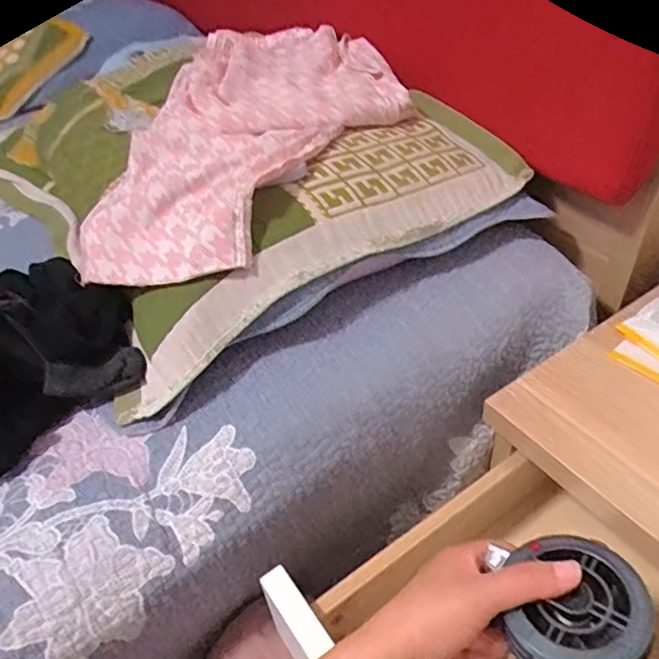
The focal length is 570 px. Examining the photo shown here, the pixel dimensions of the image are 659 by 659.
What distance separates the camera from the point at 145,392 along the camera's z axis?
1.556 ft

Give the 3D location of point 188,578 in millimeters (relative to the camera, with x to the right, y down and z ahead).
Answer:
(-100, 177, 408)

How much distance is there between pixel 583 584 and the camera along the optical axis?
12.89 inches

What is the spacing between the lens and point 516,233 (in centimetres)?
59.5

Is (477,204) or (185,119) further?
(185,119)

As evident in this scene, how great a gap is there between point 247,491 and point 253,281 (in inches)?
6.59

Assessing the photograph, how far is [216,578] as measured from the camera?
422mm

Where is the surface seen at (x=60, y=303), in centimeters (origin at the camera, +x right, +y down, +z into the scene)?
(-24.2, -2.3, 51.7)

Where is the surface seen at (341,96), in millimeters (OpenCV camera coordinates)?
(12, -246, 608)

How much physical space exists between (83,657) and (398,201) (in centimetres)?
42.8

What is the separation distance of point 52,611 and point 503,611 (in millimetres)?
284

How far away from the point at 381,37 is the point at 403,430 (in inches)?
18.67

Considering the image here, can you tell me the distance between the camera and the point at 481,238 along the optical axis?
56.8cm

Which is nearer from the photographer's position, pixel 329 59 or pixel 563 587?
pixel 563 587

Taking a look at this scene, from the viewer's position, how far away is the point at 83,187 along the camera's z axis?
698 mm

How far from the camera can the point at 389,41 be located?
692 mm

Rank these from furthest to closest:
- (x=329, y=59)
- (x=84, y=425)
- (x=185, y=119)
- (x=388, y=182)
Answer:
(x=329, y=59), (x=185, y=119), (x=388, y=182), (x=84, y=425)

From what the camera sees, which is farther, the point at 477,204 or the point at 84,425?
the point at 477,204

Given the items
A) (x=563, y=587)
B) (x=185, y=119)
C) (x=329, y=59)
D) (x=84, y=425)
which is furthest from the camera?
(x=329, y=59)

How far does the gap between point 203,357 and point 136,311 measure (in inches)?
3.24

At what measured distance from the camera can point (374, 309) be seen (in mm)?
531

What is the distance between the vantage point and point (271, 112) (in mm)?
596

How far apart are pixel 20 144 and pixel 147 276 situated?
22.87 inches
